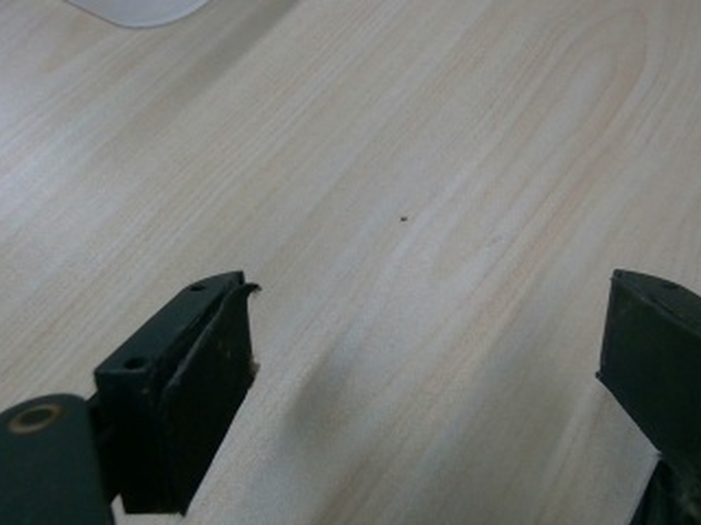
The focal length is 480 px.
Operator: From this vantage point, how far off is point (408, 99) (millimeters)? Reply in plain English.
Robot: Looks like 160 millimetres.
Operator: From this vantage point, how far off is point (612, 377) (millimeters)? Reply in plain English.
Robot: Looks like 89 millimetres.
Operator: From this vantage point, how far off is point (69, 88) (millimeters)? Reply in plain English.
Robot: Looks like 192 millimetres.
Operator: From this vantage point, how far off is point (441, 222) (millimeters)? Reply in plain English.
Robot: Looks like 138 millimetres.
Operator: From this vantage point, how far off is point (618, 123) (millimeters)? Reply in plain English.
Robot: Looks like 141 millimetres.
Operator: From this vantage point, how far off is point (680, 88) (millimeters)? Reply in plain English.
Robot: Looks like 142 millimetres.
